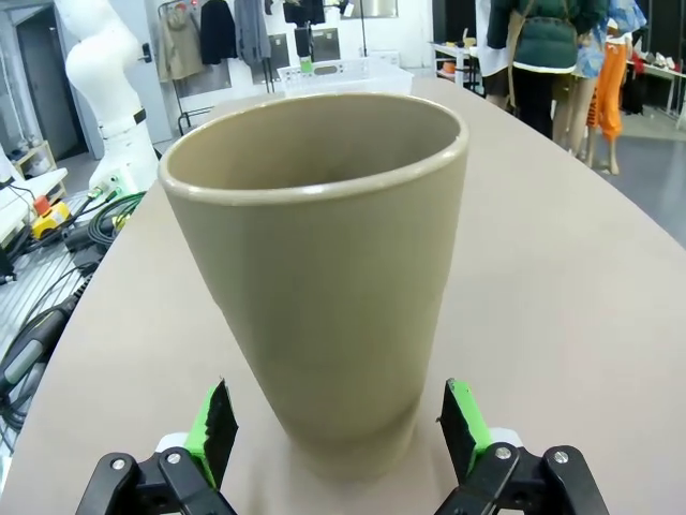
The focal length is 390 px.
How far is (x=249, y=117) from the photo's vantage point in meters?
0.12

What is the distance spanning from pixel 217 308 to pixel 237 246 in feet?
0.72

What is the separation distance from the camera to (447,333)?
246mm

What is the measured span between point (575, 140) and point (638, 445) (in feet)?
7.14

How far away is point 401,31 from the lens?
11.204ft

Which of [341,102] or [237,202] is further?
[341,102]

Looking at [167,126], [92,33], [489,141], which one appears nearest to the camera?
[489,141]

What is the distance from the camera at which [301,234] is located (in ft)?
0.25

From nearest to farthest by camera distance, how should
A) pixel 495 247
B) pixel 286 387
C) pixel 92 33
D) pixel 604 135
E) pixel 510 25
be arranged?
1. pixel 286 387
2. pixel 495 247
3. pixel 92 33
4. pixel 510 25
5. pixel 604 135

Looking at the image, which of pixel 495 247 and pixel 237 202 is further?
pixel 495 247

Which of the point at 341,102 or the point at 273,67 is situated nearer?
the point at 341,102

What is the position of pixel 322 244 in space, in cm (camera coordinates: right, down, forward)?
(-0.5, -0.5, 7.7)

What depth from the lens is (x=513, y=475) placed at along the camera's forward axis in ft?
0.27

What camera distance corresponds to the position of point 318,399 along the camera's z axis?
0.407 feet

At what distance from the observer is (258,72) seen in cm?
353.7

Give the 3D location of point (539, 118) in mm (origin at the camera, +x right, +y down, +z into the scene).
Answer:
(963, -755, 1658)

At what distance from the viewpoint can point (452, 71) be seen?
8.756ft

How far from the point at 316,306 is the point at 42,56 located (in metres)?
5.39

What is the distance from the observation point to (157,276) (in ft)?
1.06

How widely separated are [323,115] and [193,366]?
18.7cm

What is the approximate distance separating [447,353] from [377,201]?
181 millimetres

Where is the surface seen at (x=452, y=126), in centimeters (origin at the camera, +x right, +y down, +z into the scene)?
(3.2, -4.2, 10.6)

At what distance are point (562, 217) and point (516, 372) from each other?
0.20 m
